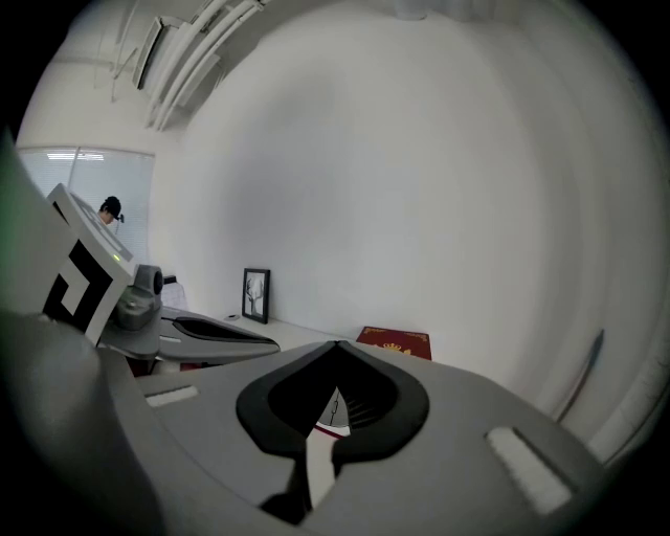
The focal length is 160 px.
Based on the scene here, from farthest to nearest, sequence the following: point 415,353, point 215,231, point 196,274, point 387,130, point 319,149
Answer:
point 196,274 → point 215,231 → point 319,149 → point 387,130 → point 415,353

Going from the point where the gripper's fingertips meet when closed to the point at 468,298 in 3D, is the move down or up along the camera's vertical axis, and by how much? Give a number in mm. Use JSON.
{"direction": "down", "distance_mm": 29}

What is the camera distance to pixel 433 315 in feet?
1.141

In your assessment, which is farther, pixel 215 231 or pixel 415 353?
pixel 215 231

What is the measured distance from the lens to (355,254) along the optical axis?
0.421 meters

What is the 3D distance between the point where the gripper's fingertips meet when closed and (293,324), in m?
0.489

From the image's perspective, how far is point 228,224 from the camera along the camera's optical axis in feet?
2.208

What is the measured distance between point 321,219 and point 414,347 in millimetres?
411

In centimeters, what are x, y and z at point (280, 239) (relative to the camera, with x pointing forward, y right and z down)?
(53.3, -20.5, -9.0)

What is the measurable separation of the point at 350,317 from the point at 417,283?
210 mm

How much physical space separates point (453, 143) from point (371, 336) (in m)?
0.524

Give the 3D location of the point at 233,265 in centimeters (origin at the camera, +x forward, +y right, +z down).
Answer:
(67.9, -50.1, 0.4)

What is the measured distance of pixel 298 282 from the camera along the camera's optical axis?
51.3 centimetres

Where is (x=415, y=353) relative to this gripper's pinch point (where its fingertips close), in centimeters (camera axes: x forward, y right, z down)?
(18.1, 16.9, 13.4)

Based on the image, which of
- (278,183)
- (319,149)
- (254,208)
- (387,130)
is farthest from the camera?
(254,208)

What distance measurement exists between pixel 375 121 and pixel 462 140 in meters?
0.236

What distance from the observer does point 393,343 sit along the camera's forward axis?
331 mm

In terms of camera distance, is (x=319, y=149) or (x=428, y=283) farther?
(x=319, y=149)

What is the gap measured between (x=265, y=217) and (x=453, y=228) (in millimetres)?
602

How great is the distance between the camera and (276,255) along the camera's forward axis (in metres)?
0.546

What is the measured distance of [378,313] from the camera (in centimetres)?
40.9

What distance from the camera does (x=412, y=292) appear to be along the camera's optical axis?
36.7 cm

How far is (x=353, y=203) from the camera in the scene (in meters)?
0.407

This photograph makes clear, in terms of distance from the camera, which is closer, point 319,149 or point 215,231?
point 319,149

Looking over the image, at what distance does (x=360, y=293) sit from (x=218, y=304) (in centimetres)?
89.4

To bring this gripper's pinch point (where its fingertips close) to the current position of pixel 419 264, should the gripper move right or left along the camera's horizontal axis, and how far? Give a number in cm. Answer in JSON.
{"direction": "right", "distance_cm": 20.2}

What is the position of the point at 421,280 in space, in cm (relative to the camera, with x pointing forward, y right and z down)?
(35.6, 20.2, 3.8)
